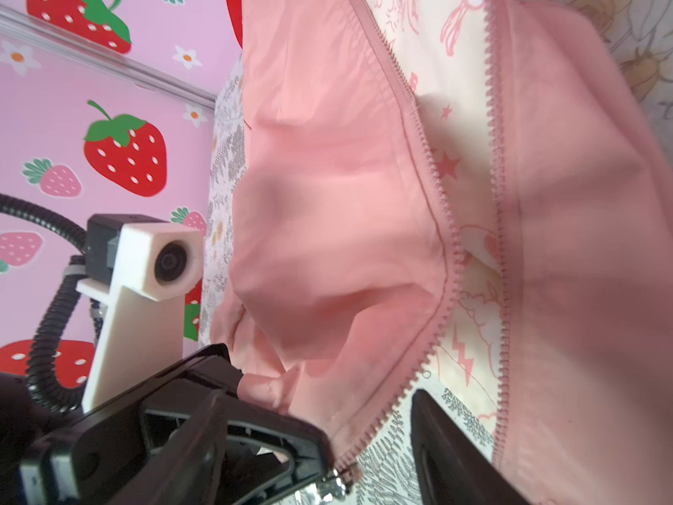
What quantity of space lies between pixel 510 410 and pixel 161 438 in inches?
5.98

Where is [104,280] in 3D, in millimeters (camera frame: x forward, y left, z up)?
(125, 108, -12)

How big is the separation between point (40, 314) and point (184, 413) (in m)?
0.658

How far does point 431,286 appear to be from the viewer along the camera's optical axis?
130 millimetres

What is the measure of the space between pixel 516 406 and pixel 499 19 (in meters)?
0.149

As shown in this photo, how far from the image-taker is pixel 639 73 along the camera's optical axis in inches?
4.97

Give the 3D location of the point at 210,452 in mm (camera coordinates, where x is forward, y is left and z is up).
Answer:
(80, 36, -54)

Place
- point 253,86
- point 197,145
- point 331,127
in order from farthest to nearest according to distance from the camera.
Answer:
point 197,145 > point 253,86 > point 331,127

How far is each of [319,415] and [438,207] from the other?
9.8 cm

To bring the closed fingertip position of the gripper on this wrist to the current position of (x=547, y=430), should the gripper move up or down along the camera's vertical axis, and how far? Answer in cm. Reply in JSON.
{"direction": "down", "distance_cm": 1.8}

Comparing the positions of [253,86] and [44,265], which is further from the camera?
[44,265]

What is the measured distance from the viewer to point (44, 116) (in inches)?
21.60

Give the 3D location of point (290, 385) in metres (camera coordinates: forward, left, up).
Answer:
(0.131, 0.022, -0.057)

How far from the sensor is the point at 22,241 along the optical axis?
20.21 inches

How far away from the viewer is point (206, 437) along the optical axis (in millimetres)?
77

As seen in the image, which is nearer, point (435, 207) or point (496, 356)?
point (435, 207)

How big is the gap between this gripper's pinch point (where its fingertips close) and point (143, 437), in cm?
8.2

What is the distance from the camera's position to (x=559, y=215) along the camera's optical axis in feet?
0.367

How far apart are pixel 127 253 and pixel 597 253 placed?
18.4 centimetres

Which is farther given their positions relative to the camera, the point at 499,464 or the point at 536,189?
the point at 499,464

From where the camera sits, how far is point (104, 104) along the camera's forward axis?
617 mm

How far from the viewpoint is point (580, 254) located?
0.109 meters

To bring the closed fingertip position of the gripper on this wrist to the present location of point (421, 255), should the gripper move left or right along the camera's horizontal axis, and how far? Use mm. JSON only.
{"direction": "right", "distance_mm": 47}

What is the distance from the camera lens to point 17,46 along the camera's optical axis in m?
0.532

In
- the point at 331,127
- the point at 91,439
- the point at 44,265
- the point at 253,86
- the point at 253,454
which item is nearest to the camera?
the point at 91,439

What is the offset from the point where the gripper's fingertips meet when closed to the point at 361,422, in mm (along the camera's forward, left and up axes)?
(18, -16, -14)

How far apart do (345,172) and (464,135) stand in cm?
6.7
